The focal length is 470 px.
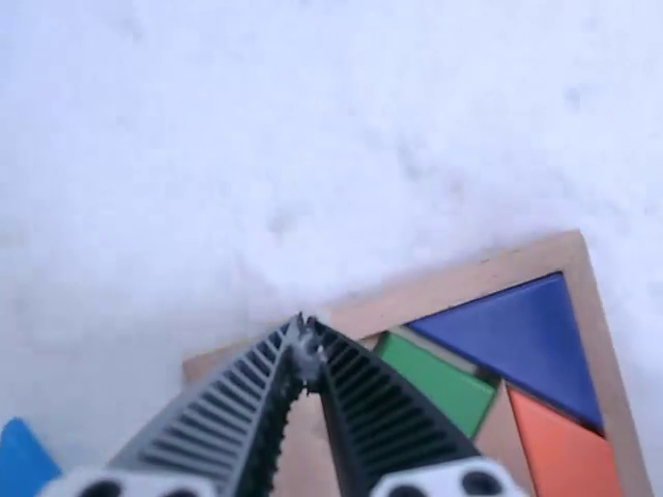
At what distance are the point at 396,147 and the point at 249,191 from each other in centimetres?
4.5

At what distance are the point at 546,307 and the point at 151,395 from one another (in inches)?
4.53

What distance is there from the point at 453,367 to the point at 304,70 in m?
0.10

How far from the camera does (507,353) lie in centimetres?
13.3

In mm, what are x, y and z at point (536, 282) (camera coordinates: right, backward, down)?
(59, -134, 9)

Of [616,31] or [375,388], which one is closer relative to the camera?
[375,388]

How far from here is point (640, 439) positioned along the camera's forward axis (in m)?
0.15

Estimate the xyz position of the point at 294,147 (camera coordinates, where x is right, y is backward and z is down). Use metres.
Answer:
(-0.011, -0.136, -0.030)

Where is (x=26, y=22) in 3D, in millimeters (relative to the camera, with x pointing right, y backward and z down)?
(-85, -130, -63)

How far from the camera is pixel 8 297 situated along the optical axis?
0.13m

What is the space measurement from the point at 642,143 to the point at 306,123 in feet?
0.34

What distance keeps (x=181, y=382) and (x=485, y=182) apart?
0.11 meters

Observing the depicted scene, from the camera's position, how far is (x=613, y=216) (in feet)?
0.48

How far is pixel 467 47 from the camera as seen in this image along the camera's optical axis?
140 millimetres

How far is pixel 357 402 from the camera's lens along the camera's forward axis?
3.68 inches

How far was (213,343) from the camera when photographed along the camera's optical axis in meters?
0.13

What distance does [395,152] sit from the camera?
0.14 meters

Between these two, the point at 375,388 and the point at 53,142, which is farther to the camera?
the point at 53,142

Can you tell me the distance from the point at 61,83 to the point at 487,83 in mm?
122

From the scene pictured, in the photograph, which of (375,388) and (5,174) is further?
(5,174)

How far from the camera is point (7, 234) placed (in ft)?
0.42
